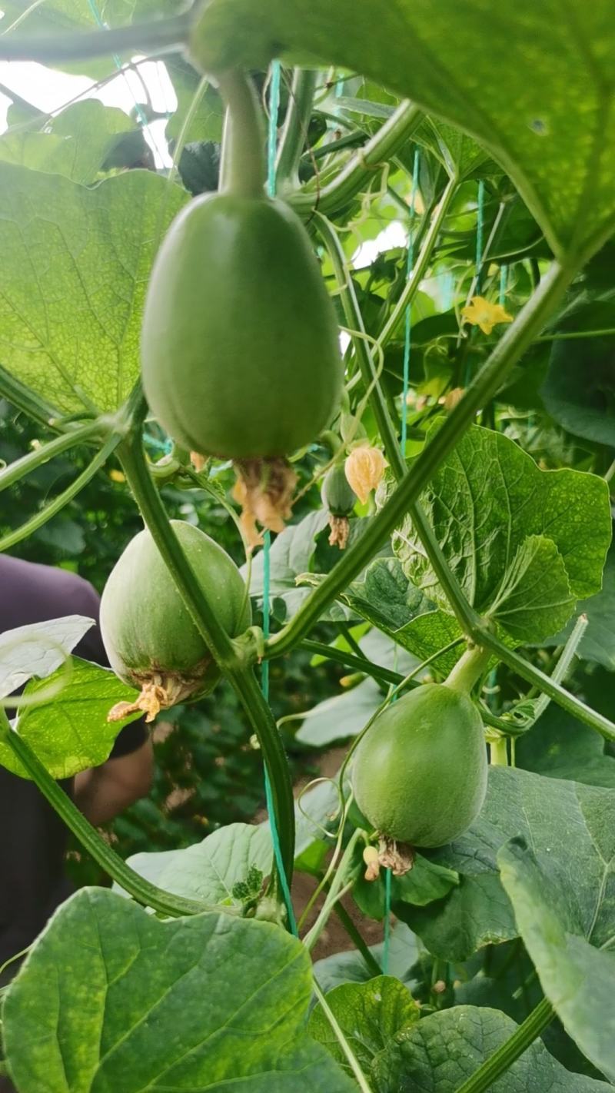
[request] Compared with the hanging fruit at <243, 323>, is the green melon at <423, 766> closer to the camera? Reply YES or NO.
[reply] NO
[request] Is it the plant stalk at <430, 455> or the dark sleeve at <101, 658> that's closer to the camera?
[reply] the plant stalk
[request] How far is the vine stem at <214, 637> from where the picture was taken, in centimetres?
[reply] 40.5 cm
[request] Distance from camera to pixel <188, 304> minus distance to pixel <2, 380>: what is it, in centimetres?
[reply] -10.8 cm
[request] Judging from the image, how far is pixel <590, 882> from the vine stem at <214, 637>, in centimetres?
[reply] 19.2 cm
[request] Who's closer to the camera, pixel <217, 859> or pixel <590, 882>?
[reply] pixel <590, 882>
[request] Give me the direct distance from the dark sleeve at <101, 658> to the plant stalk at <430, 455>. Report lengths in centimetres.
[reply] 63.7 cm
